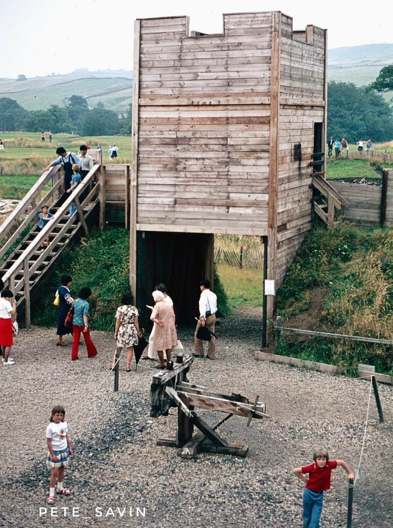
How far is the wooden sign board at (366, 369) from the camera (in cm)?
1369.5
